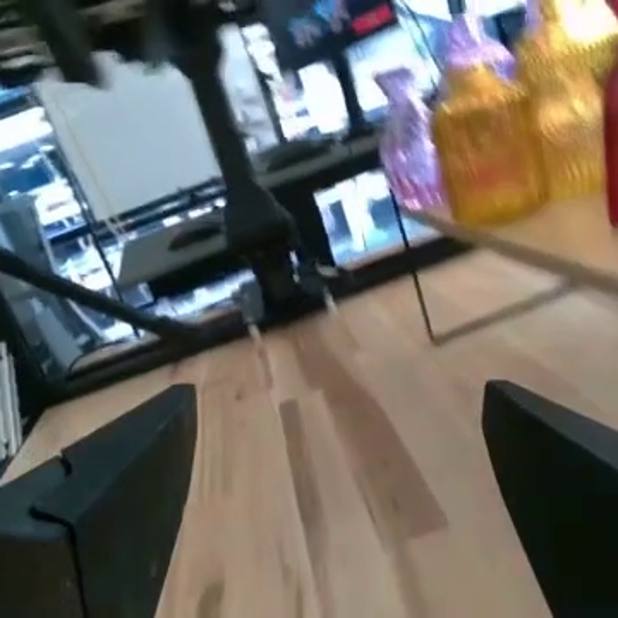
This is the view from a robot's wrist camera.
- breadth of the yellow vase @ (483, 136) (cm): 5.6
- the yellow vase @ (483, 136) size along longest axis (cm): 9.5
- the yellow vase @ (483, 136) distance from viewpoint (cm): 33.1
